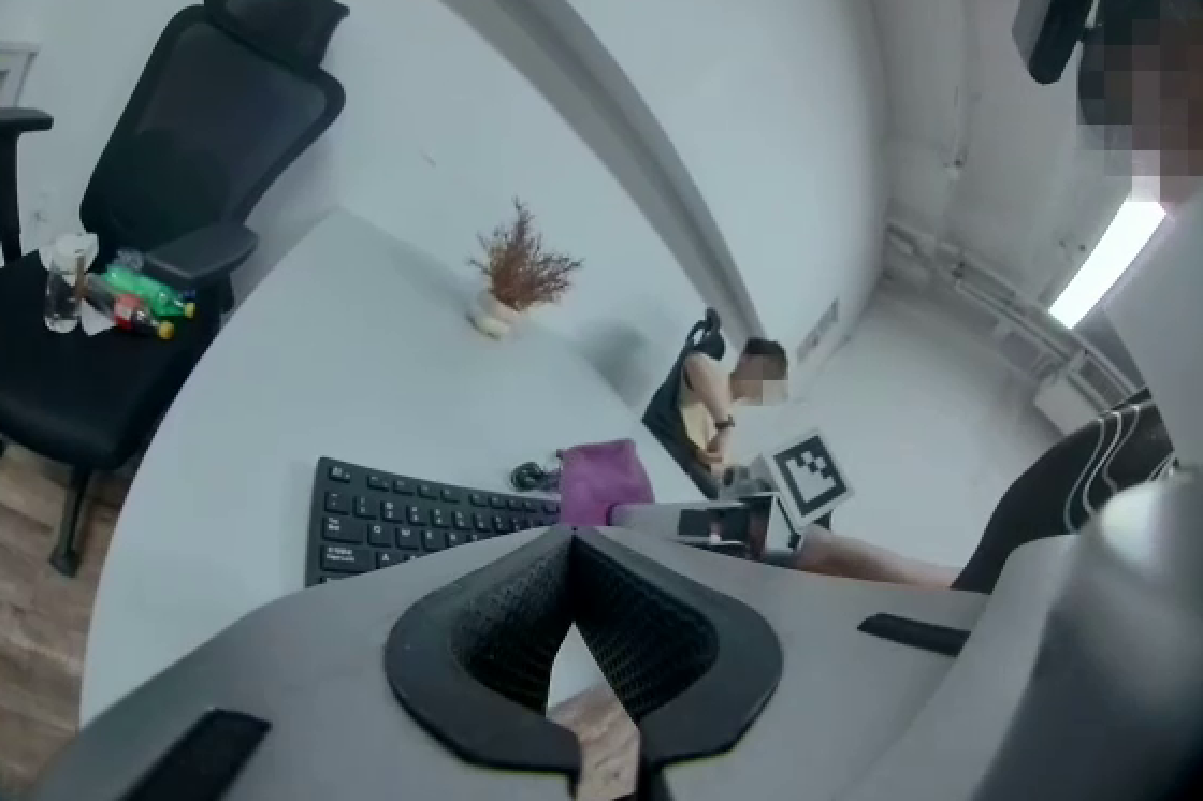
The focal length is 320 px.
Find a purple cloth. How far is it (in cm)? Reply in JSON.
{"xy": [602, 475], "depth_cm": 27.9}
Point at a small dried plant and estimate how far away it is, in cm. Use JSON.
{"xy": [525, 278], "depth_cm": 68.0}
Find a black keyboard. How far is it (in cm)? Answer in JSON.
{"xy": [372, 518], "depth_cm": 18.2}
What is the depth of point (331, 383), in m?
0.27
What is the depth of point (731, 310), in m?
1.72
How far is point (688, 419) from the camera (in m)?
1.07
